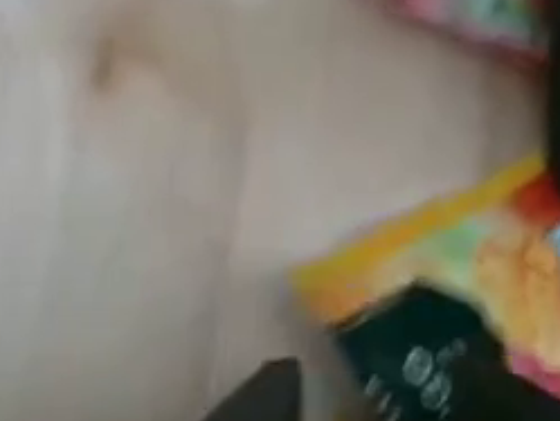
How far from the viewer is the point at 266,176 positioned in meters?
0.126

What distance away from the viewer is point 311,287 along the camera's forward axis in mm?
119

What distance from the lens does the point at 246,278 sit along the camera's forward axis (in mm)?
119

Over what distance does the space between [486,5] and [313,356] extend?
0.082 meters

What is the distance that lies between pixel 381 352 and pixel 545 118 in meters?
0.070

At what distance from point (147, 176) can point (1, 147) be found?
22mm

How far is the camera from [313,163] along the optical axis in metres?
0.130

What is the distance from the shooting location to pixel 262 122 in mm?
129

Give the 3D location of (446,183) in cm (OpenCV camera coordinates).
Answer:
(3.2, -0.5, 13.8)

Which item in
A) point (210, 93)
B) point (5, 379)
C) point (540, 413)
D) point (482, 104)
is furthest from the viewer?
point (482, 104)

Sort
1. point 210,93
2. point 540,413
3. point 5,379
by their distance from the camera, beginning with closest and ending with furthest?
point 540,413
point 5,379
point 210,93

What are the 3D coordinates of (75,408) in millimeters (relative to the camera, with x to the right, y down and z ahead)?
(-29, 28, 104)

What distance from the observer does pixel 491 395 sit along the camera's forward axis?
86 mm

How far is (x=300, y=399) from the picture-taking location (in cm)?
9.3

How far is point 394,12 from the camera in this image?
147 millimetres

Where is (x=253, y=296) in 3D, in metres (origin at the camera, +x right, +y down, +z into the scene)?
(-0.004, 0.014, 0.119)

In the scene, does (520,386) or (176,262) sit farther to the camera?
(176,262)

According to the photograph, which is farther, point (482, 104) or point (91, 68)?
point (482, 104)

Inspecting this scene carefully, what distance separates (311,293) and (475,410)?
0.036m

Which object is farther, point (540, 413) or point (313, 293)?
point (313, 293)

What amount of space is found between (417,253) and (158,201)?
0.045 meters

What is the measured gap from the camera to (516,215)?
0.446ft
